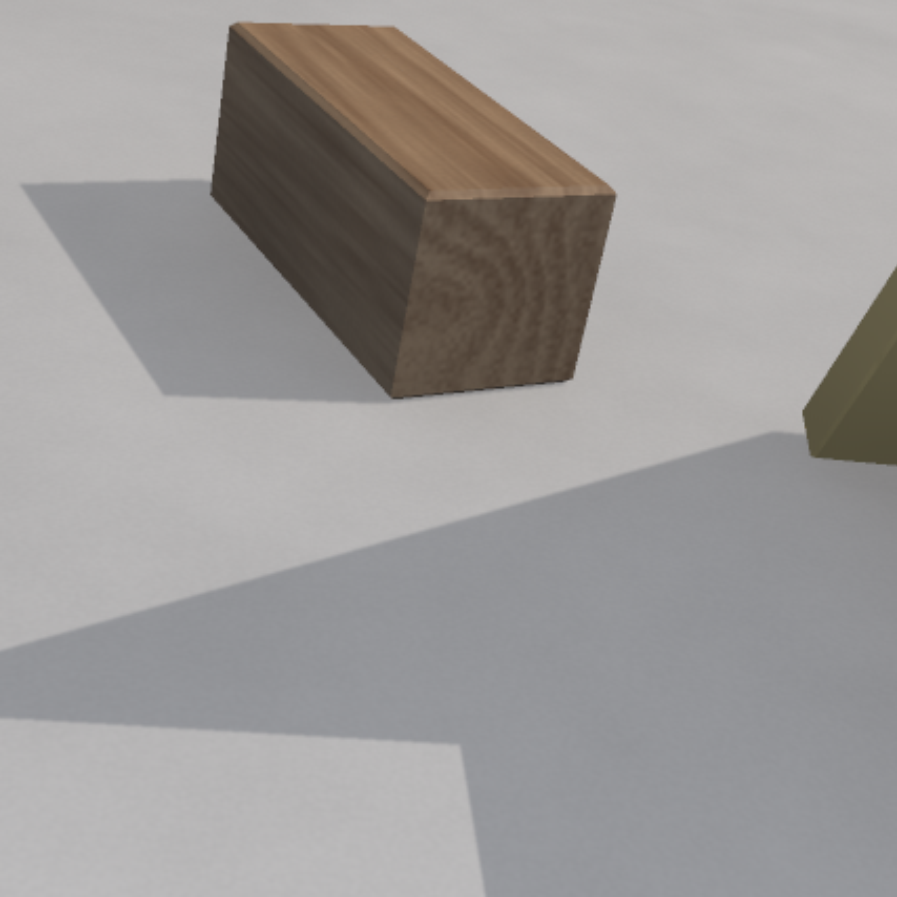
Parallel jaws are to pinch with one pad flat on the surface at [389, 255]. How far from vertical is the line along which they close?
roughly 90 deg

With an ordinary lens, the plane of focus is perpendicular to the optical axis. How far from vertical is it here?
roughly 30 deg

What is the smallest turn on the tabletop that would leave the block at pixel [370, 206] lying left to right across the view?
roughly 62 deg

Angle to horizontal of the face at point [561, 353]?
roughly 90 deg

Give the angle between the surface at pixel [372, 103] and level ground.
roughly 0 deg

